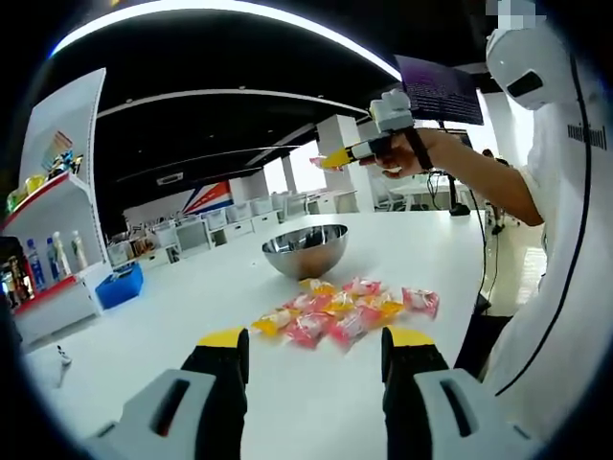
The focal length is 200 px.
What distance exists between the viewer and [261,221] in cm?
267.0

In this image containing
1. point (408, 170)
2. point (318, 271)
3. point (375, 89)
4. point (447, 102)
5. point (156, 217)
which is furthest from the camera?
point (156, 217)

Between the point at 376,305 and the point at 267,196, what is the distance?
9.065ft

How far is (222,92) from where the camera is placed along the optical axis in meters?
2.142

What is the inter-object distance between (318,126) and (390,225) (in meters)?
4.522

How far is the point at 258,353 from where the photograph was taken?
235mm

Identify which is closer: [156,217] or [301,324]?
[301,324]

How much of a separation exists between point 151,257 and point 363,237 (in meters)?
2.276

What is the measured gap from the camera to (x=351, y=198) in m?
4.057

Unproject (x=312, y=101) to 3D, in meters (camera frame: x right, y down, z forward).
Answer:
(-0.026, -2.561, 3.316)

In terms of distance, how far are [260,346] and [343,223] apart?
77.8 centimetres

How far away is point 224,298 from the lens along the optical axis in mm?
425

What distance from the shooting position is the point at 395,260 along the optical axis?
434 millimetres

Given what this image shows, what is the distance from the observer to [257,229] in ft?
8.647

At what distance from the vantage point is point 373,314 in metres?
0.246

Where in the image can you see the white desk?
(144,335)

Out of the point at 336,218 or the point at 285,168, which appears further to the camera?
the point at 285,168

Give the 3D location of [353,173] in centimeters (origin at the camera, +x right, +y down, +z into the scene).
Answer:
(88.0, -131.1, 427.3)
